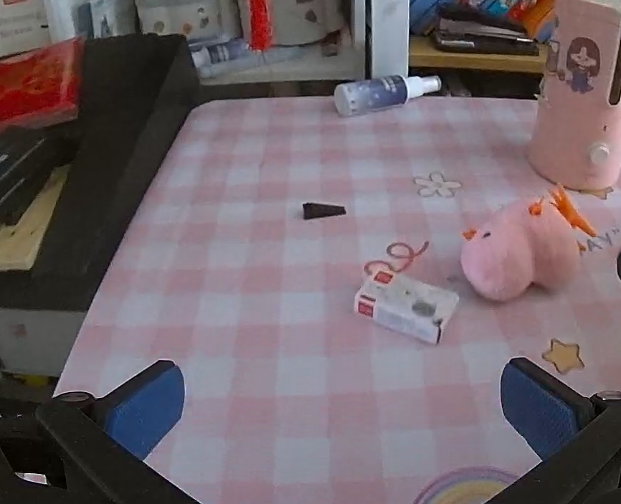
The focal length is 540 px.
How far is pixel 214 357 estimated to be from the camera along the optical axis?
12.00 inches

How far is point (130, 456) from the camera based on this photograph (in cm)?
7.7

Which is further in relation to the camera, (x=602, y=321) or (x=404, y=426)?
(x=602, y=321)

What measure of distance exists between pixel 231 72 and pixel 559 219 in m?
0.46

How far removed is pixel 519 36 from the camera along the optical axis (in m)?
0.57

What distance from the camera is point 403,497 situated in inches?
9.10

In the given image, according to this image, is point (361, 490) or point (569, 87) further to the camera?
point (569, 87)

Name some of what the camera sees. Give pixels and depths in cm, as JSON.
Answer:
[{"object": "pink checked tablecloth", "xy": [256, 286], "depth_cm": 34.8}, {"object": "small black wedge", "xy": [322, 211], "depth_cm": 40.3}, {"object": "spray bottle", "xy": [384, 94], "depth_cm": 52.6}, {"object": "pink plush toy", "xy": [518, 255], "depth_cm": 30.4}]

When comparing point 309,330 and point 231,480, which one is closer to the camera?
point 231,480

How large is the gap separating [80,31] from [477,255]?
612 millimetres

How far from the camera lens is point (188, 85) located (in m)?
0.57

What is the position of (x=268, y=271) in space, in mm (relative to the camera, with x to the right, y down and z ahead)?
(-28, 13, 359)

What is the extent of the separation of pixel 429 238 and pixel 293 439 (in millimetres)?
184

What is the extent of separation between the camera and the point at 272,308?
33.3 cm

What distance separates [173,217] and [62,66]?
268 millimetres

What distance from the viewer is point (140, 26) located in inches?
27.64

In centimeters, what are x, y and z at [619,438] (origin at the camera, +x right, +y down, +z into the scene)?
(5.1, 3.1, 7.4)

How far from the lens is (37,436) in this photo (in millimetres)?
85
